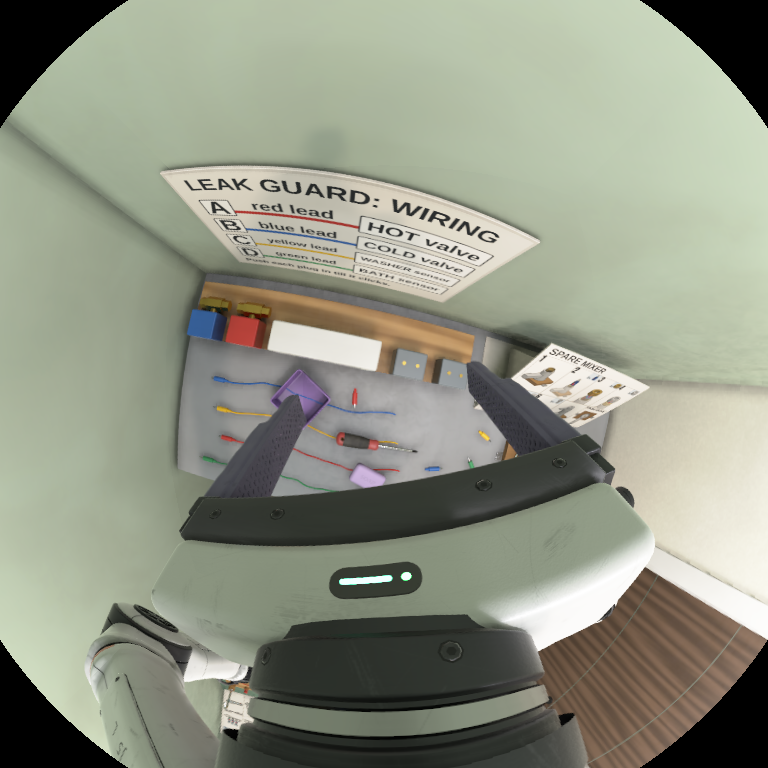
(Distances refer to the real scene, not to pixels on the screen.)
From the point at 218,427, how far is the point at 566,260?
30.04 inches

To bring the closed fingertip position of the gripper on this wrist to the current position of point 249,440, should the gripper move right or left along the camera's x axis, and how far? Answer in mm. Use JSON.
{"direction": "left", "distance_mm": 76}

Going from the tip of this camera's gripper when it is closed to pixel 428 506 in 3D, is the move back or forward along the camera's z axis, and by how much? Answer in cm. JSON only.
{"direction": "back", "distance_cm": 14.3}

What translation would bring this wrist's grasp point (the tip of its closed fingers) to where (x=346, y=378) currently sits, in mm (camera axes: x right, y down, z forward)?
(-88, -20, 439)

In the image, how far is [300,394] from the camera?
0.629 meters

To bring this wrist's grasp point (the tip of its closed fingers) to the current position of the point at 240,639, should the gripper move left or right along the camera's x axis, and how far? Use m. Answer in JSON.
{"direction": "left", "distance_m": 0.031}

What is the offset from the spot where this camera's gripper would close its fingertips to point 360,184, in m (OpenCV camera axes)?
(-0.022, -0.195, 0.007)

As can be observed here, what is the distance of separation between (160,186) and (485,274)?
0.463 metres

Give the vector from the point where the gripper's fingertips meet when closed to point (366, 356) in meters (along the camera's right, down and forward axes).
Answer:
(-0.034, -0.060, 0.326)

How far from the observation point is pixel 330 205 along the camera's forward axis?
25.9 cm

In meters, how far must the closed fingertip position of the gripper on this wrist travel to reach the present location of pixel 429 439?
0.509

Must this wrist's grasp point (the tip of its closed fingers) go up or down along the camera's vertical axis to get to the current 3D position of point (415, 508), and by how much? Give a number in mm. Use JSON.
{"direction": "down", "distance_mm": 25}

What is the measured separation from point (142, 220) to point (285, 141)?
1.142ft

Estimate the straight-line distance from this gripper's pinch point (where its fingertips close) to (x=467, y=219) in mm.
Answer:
196

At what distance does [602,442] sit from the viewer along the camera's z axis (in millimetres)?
795

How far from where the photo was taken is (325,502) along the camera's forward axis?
0.073 m

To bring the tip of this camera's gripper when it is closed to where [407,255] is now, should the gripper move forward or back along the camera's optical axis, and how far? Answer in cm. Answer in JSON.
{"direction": "forward", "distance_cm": 15.2}

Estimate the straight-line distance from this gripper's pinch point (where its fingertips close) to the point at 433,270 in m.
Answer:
0.268

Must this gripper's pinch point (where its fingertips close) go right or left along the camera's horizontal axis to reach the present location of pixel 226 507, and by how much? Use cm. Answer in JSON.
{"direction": "left", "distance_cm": 5.1}

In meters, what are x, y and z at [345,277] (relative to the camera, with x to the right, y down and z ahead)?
(-0.074, -0.204, 0.503)
